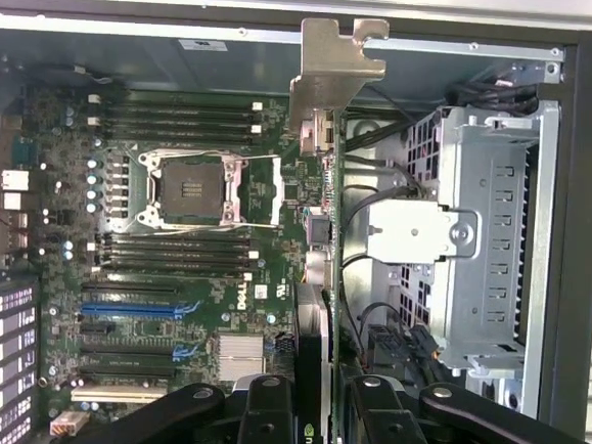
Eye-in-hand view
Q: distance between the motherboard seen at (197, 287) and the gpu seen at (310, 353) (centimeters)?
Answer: 27.3 centimeters
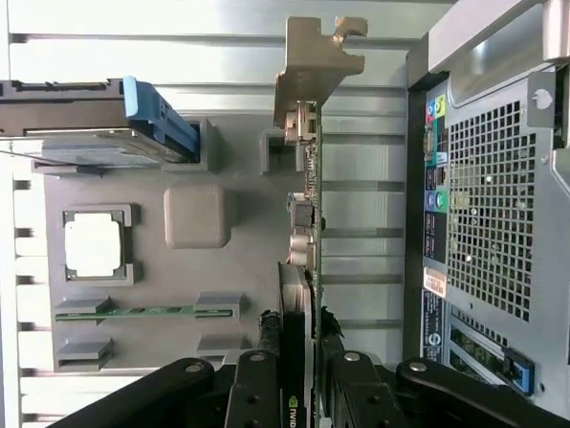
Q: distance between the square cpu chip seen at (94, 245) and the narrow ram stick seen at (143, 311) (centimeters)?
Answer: 6.5 centimeters
